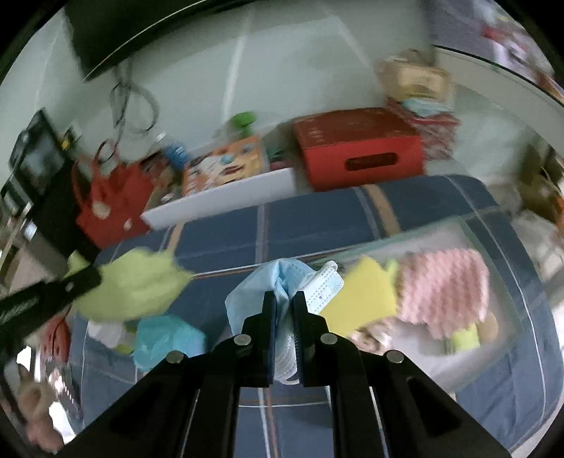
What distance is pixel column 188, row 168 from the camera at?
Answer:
Looks like 58.4 cm.
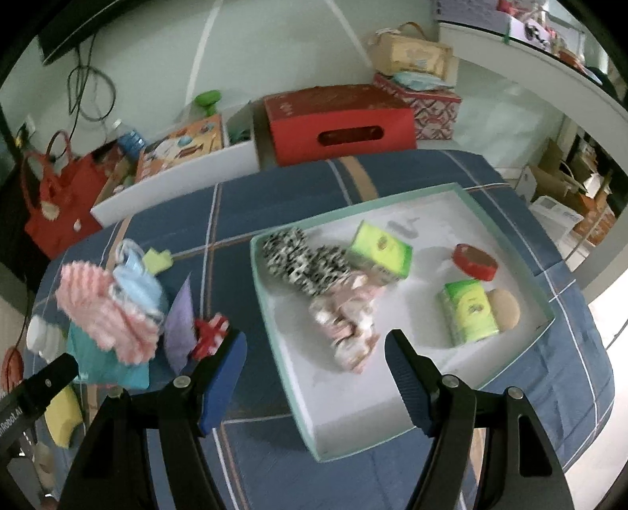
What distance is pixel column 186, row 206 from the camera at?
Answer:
Looks like 38.0 cm.
